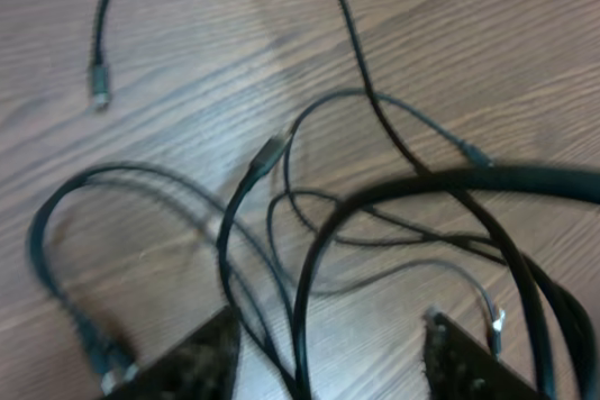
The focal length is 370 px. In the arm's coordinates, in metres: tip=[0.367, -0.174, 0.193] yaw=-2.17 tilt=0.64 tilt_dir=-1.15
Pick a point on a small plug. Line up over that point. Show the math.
Small plug: at (98, 69)
Going straight down, the gripper lands at: (242, 259)
Gap right in the image: about -0.102 m
Gap up in the image: about 0.134 m
Image right, in the arm's axes = (cos(yaw), sin(yaw)) = (cos(-2.17), sin(-2.17)) = (-0.564, -0.826)
Image up, in the arm's axes = (-sin(yaw), cos(yaw)) = (0.826, -0.564)
Move = gap right * image right + gap up * image up = -0.102 * (-0.564, -0.826) + 0.134 * (0.826, -0.564) = (0.168, 0.009) m
New position = tip + move = (0.367, -0.174) + (0.168, 0.009) = (0.535, -0.165) m
Distance to move = sqrt(0.168^2 + 0.009^2) = 0.168 m
Lined up before the move (within 0.02 m)? 0.168 >= 0.02, so no
